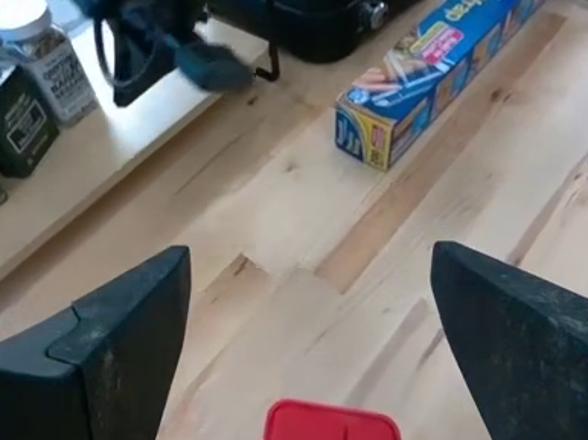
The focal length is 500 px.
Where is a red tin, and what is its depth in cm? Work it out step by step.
Position in the image: (332, 425)
Endpoints: (265, 424), (395, 424)
Size in pixels = 395 - 265 = 130 px
Physical size ≈ 6.3 cm
Depth = focal length × physical size / size in pixels = 500 × 6.3 / 130 = 24.2 cm
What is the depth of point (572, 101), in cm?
46.7
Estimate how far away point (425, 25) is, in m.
0.470
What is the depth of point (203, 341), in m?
0.360
